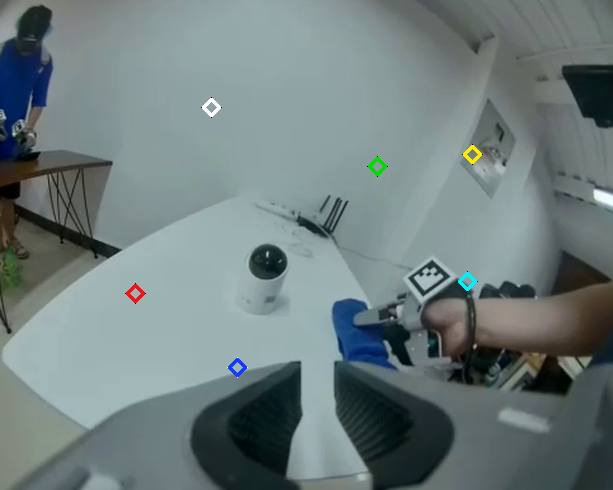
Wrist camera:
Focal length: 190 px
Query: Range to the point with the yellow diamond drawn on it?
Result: 96.8 cm
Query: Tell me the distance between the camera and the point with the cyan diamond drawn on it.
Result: 136.8 cm
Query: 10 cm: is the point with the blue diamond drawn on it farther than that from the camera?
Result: Yes
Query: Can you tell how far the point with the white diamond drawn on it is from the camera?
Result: 93.1 cm
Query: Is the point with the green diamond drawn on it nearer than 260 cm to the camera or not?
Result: Yes
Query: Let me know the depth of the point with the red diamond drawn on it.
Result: 22.4 cm
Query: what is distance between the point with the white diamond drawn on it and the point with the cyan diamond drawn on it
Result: 228.8 cm
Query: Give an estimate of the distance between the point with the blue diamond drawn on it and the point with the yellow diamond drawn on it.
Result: 159.0 cm
